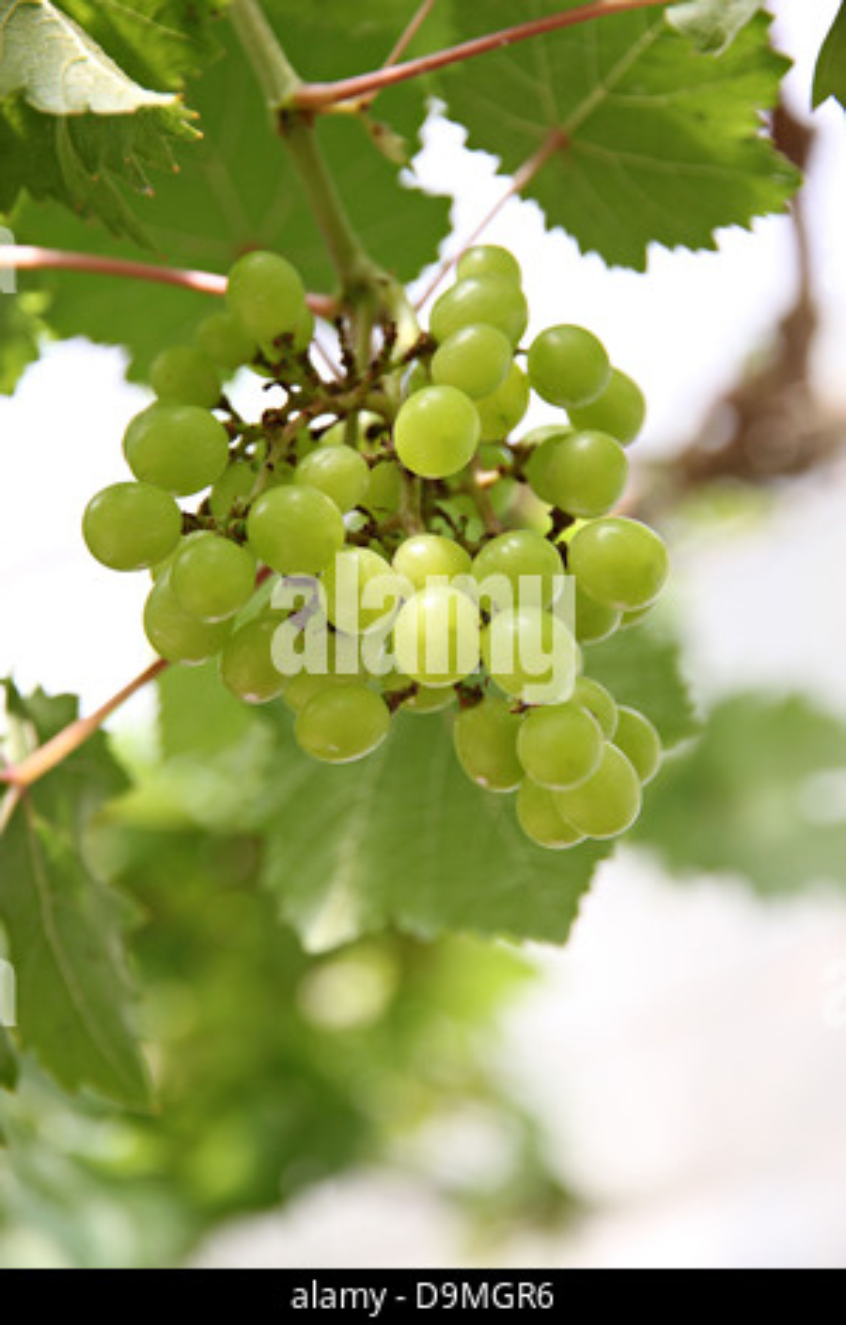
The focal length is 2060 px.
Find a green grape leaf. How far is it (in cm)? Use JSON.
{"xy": [373, 830], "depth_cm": 47.5}
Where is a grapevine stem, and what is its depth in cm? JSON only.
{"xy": [500, 204], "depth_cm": 41.2}
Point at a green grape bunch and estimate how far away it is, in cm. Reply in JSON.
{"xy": [401, 534], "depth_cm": 34.9}
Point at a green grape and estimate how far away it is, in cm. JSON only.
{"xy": [176, 449], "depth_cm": 35.0}
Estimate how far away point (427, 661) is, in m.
0.324
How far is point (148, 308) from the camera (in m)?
0.456
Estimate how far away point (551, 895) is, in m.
0.427
